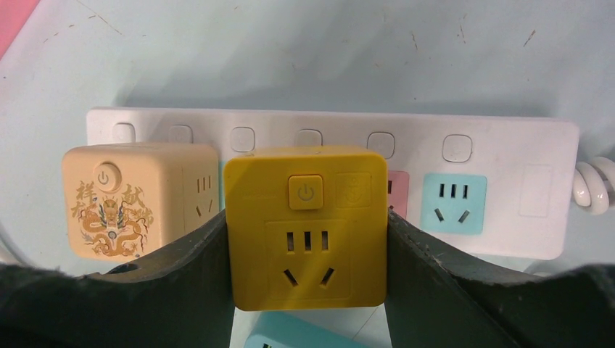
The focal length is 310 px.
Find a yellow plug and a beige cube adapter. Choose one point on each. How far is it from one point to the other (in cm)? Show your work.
Yellow plug: at (306, 192), depth ≈ 10.9 cm
Beige cube adapter: at (141, 188), depth ≈ 14.2 cm
Gap in the image plane ≈ 7.6 cm
Depth gap = 14.2 − 10.9 = 3.3 cm
Total distance = √(gap in the image plane² + depth gap²) = √(7.6² + 3.3²) = 8.3 cm
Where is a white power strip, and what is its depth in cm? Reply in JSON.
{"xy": [509, 155], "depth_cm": 16.8}
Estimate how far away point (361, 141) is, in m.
0.182
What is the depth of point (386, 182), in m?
0.111
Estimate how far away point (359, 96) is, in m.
0.207
